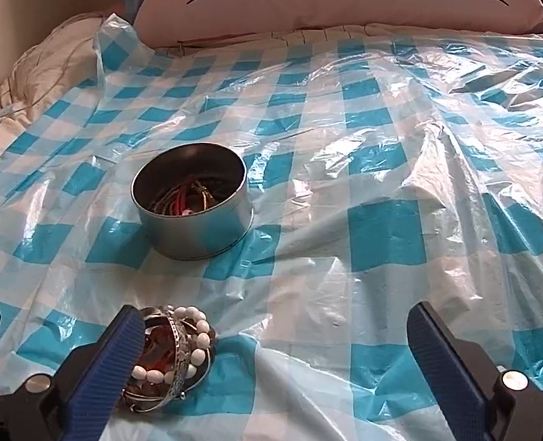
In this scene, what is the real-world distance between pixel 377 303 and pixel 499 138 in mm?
271

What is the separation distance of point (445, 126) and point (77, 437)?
0.377m

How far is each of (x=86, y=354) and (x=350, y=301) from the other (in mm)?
176

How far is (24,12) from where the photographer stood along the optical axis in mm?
734

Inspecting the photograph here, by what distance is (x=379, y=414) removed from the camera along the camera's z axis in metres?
0.159

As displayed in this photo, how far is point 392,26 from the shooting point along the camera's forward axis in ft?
2.375

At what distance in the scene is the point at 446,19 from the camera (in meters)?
0.676

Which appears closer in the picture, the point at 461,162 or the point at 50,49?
the point at 461,162

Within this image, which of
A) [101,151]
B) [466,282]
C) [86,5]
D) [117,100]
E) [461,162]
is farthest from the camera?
[86,5]

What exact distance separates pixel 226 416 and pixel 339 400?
60 mm

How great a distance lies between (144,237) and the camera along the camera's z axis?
30.4 cm

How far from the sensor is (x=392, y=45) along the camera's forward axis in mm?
664

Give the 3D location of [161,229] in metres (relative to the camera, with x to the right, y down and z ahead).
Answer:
(-0.084, 0.007, 0.266)

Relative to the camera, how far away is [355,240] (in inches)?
10.14

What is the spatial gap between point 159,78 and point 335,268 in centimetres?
64.7

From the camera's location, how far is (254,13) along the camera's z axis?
78.8 centimetres

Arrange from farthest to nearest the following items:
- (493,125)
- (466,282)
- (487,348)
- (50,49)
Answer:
(50,49) > (493,125) > (466,282) > (487,348)

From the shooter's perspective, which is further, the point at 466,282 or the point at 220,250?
the point at 220,250

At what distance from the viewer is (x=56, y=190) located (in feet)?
1.239

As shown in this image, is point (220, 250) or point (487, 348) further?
point (220, 250)

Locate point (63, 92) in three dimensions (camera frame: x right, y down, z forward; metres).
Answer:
(-0.431, -0.262, 0.614)

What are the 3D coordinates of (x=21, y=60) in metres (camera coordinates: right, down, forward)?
(-0.650, -0.410, 0.692)

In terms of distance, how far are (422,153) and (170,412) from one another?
291 millimetres
